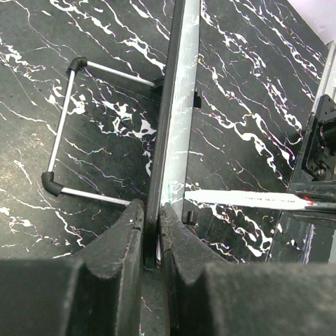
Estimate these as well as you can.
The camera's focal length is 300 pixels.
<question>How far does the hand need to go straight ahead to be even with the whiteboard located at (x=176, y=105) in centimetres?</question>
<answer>4.1</answer>
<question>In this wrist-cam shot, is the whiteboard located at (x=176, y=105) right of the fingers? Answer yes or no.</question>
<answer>yes</answer>
